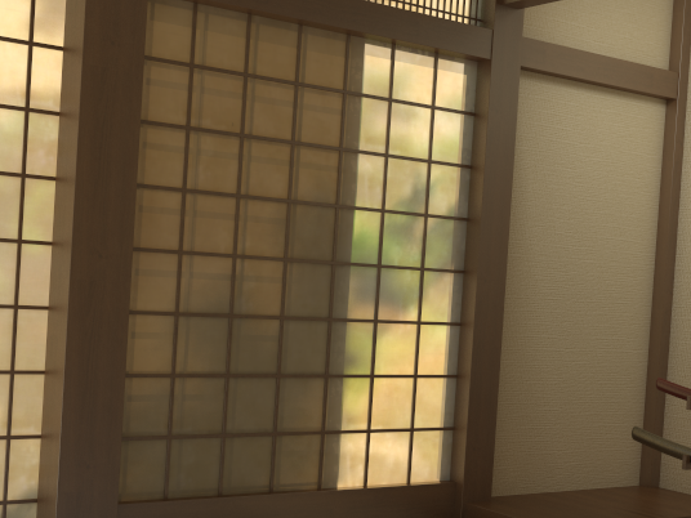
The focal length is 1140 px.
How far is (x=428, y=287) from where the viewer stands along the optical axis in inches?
211

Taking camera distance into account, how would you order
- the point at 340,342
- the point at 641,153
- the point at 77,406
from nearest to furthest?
the point at 77,406
the point at 340,342
the point at 641,153

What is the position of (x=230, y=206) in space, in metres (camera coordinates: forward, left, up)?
(4.71, 0.48, 0.22)

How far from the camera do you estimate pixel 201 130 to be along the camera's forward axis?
4.61 metres

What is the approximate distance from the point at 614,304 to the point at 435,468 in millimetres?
1421

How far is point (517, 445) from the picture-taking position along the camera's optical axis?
5.72 metres

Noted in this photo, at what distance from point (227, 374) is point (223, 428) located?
0.23m

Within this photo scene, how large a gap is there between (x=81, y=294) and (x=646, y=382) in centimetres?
337

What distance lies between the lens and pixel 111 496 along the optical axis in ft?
14.2

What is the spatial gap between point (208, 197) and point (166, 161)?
0.24 meters

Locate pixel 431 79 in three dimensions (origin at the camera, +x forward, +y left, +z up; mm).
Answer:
(5340, -392, 828)

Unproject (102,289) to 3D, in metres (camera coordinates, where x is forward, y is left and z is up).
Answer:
(4.28, 0.92, -0.11)

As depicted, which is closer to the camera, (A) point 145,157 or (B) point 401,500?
(A) point 145,157

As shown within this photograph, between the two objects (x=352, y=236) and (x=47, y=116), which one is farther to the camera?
(x=352, y=236)

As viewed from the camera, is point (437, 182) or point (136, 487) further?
point (437, 182)

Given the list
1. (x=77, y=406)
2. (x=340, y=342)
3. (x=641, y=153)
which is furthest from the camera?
(x=641, y=153)

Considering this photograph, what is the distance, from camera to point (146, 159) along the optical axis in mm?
4477

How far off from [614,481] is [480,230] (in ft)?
5.62

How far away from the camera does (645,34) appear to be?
6189 mm

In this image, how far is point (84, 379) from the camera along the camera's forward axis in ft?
13.9

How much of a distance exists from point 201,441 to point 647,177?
296 centimetres

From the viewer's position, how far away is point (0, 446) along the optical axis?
14.0 ft

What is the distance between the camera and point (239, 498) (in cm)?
472
